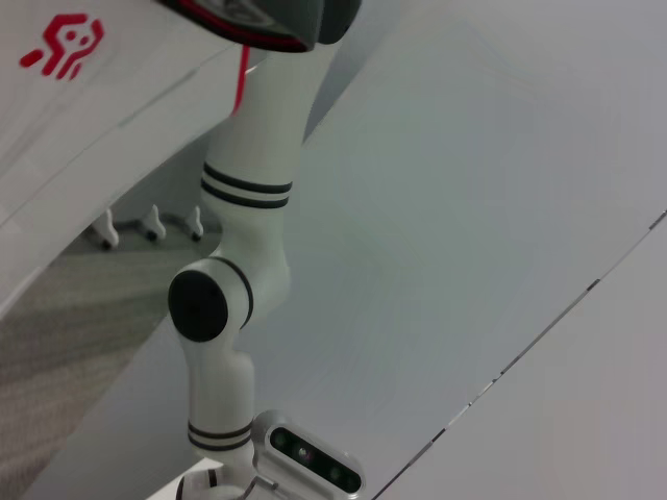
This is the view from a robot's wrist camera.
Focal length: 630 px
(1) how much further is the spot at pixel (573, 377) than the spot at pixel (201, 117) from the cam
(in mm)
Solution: 423
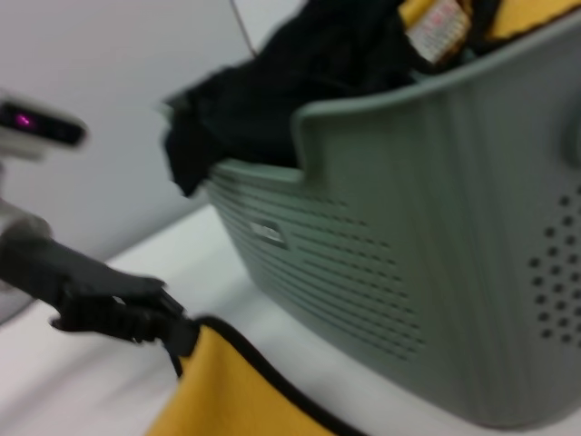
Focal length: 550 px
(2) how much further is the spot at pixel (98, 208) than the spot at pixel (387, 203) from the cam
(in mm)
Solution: 556
